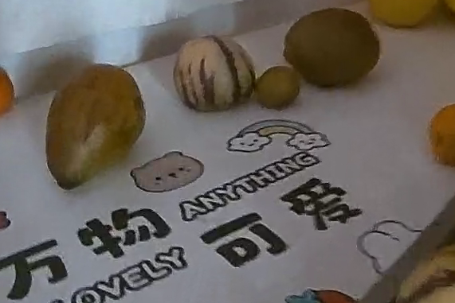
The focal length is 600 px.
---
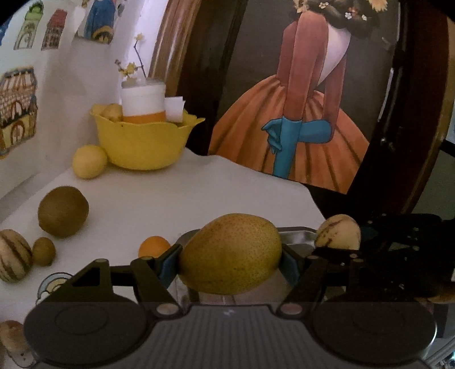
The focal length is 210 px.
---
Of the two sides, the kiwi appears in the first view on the right.
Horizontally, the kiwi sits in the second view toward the left.
